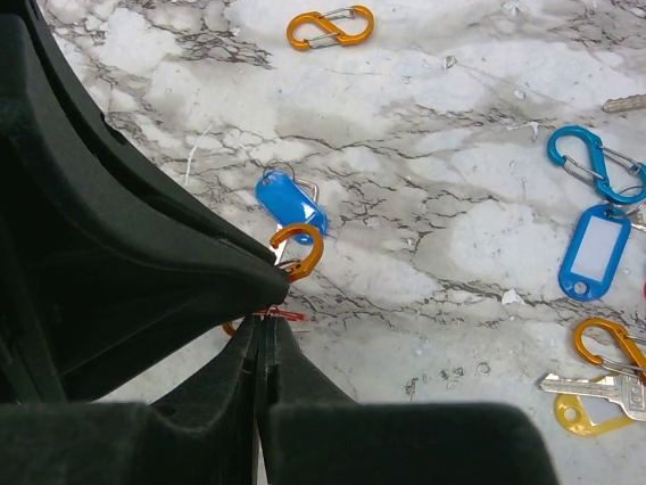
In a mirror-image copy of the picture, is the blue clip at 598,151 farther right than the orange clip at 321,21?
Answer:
no
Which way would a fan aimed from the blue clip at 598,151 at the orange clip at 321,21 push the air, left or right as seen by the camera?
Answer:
left
